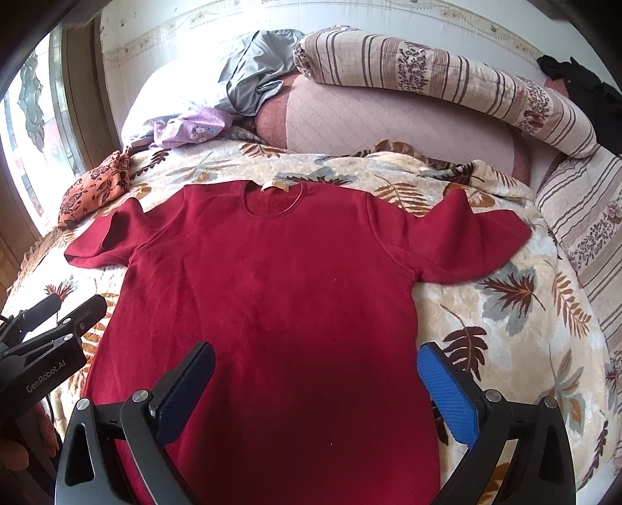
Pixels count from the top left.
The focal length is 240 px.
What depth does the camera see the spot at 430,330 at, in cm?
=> 23.0
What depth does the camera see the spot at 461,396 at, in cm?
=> 6.7
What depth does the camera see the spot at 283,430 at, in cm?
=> 16.0
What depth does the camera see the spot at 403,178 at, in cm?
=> 42.8
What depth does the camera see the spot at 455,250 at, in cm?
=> 27.2
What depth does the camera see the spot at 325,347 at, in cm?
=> 21.3
